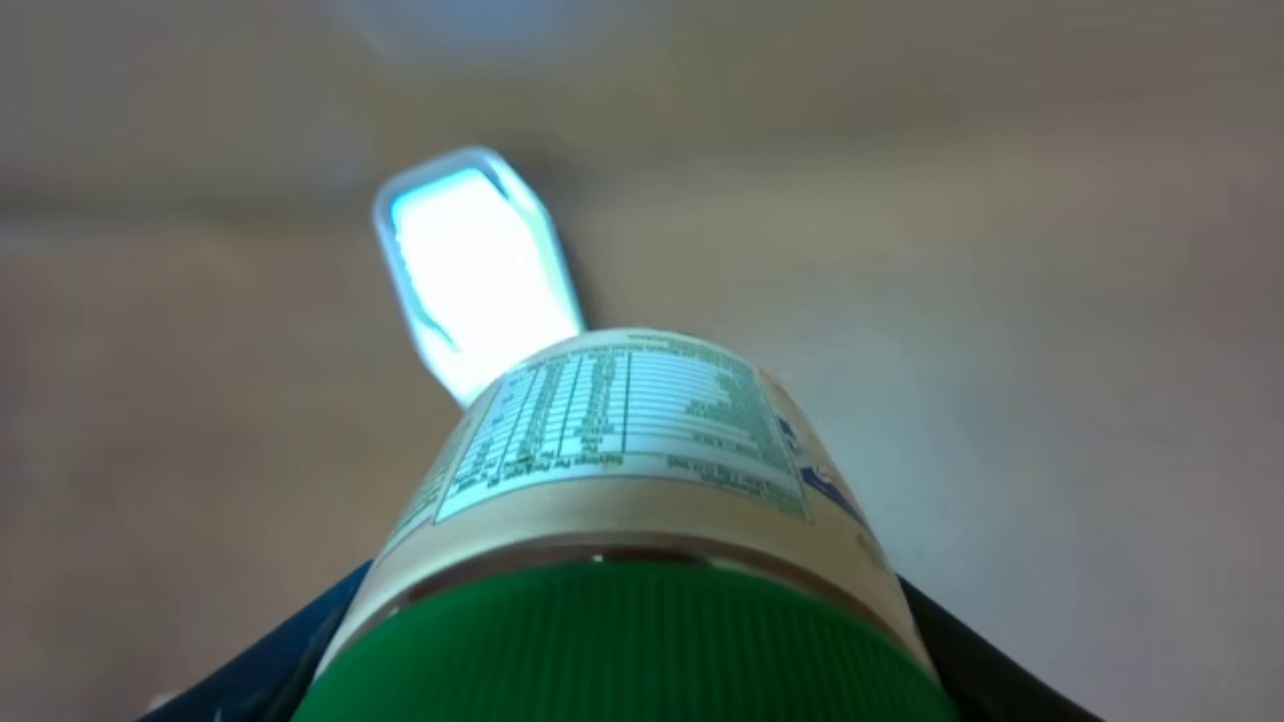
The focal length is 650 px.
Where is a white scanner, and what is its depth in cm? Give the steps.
Position in the image: (476, 253)
Endpoints: (400, 303), (556, 240)
Apparent size = √((556 − 400)² + (303 − 240)²) = 168 px
Physical size ≈ 10.5 cm
Distance from the camera = focal length × physical size ÷ apparent size = 650 × 10.5 ÷ 168 = 40.6 cm
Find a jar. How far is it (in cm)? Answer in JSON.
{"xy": [622, 452], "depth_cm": 7.6}
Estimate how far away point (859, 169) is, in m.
0.408
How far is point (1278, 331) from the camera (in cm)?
33.2
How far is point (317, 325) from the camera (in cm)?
50.6
